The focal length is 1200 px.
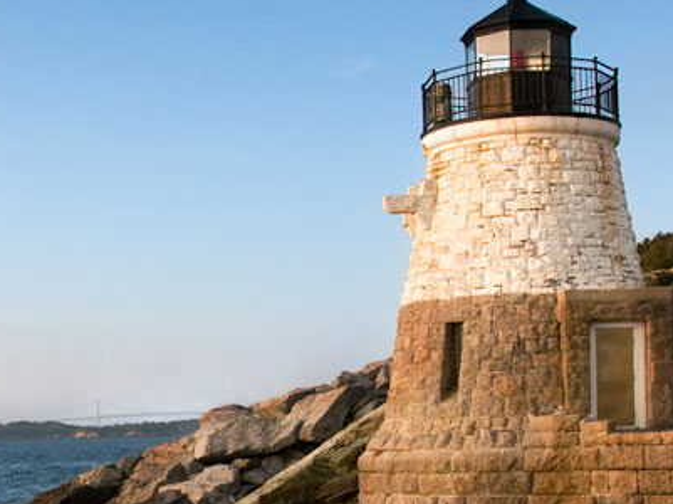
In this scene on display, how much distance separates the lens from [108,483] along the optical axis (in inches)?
1226

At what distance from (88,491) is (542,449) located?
634 inches

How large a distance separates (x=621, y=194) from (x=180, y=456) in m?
14.7

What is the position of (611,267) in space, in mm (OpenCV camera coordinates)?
(4256, 276, 18852)

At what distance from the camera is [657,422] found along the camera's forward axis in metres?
18.3

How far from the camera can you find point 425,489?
1817cm

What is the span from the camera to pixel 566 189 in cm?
1886

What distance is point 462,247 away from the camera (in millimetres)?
19035

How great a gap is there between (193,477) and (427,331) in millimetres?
9917

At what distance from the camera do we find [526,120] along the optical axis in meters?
18.9

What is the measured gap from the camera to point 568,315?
719 inches

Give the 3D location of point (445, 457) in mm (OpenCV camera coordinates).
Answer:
(1664, 3142, 18121)

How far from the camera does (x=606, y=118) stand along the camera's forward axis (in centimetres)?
1931

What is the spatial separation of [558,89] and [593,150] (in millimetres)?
1112

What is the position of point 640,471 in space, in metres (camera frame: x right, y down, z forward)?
(4.33, 3.14, 17.05)

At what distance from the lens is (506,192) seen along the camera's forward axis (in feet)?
61.9

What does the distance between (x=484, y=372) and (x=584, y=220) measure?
2814 millimetres
